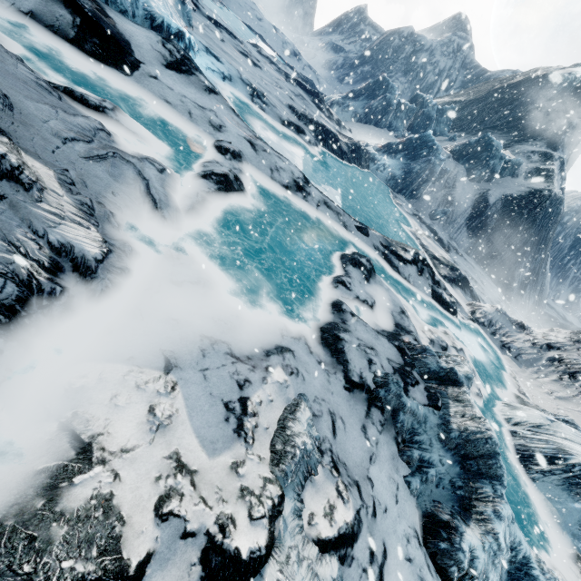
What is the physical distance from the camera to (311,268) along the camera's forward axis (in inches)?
322

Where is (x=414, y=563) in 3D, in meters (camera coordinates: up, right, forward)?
(-3.62, 1.65, 3.86)

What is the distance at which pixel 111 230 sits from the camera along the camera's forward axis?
425cm

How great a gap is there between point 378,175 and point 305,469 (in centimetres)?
2981

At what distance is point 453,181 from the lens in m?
33.0

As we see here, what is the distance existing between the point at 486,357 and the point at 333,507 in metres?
13.1

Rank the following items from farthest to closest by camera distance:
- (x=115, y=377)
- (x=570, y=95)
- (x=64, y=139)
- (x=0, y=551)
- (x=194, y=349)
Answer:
1. (x=570, y=95)
2. (x=64, y=139)
3. (x=194, y=349)
4. (x=115, y=377)
5. (x=0, y=551)

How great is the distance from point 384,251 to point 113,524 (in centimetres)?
1194

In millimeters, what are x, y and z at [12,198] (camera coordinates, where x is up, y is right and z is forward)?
(1005, -3034, 3168)

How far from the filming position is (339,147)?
21.8 m

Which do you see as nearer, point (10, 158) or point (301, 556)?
point (301, 556)

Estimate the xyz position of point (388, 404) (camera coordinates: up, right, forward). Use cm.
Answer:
(-203, 174, 519)

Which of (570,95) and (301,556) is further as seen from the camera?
(570,95)

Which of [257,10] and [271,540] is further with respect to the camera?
[257,10]

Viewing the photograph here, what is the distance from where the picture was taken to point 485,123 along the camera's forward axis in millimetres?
43812

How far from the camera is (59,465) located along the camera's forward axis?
2.39 m

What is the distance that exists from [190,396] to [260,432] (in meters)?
0.95

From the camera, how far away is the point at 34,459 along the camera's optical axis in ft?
7.93

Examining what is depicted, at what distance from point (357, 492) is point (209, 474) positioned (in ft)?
6.85

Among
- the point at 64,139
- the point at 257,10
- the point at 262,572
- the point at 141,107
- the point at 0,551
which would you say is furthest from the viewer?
the point at 257,10

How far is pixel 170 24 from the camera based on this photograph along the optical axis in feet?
37.3

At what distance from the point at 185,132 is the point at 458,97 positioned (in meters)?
55.5

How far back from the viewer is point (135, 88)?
303 inches
